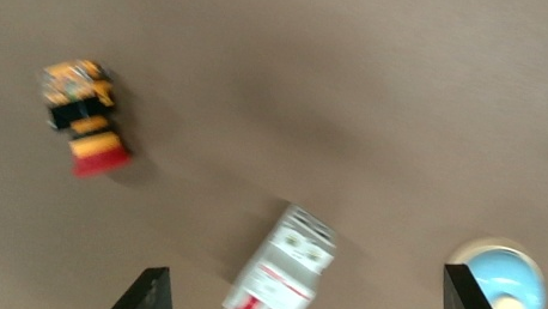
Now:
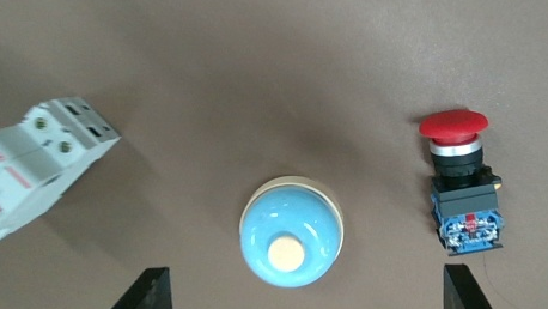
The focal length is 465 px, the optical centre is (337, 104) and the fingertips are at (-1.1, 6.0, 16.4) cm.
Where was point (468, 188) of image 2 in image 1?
out of view
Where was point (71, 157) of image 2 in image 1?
[321, 264]
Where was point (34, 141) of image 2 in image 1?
[291, 258]
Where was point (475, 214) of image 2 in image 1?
out of view
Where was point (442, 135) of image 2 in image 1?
out of view
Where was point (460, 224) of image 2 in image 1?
out of view
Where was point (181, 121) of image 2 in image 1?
[382, 210]
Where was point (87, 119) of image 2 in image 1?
[312, 224]
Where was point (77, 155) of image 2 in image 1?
[325, 261]
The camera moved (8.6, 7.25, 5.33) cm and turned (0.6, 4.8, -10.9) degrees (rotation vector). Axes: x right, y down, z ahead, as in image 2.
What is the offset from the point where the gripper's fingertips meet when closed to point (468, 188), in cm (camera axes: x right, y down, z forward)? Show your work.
In image 1: out of view, so can't triangulate
Depth by eye ≈ 25.8 cm
Right of the camera = (x − centre x) × depth ÷ focal length = (468 − 337) × 25.8 ÷ 465 = 7.3 cm
Down from the camera = (y − centre y) × depth ÷ focal length = (188 − 104) × 25.8 ÷ 465 = 4.7 cm
Offset = (right, down, depth) − fingertips = (7.3, 4.7, 25.8) − (-1.1, 6.0, 16.4) = (8.4, -1.3, 9.4) cm
Between the fingers? no
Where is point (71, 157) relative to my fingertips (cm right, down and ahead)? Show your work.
In image 1: (321, 264)
Lens distortion: small
Corrected for the turn = (321, 264) rotated by (-0.6, -4.8, 10.9) degrees = (251, 261)
Shift in x = 251 − 71 = 180 px
Pixels from centre = 251 − 337 = -86 px
Depth = (focal length × move right − pixels from centre × move ahead) ÷ shift = (465 × 8.6 − (-86) × 5.33) ÷ 180 = (3999 − (-458.38)) ÷ 180 = 4457.38 ÷ 180 = 24.8 cm
Right of the camera ≈ -14.4 cm
Down from the camera ≈ 2.8 cm
Offset = (right, down, depth) − fingertips = (-14.4, 2.8, 24.8) − (-1.1, 6.0, 16.4) = (-13.3, -3.2, 8.4) cm
Between the fingers? no
